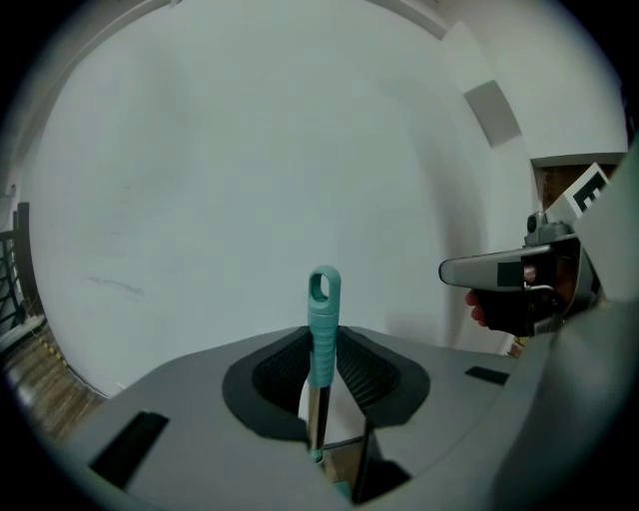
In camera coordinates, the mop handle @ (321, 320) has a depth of 4 in.
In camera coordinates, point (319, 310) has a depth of 4 in.
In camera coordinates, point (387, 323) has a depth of 12 in.
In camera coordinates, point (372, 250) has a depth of 10 in.
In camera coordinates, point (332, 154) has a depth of 9 in.
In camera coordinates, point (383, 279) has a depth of 11 in.
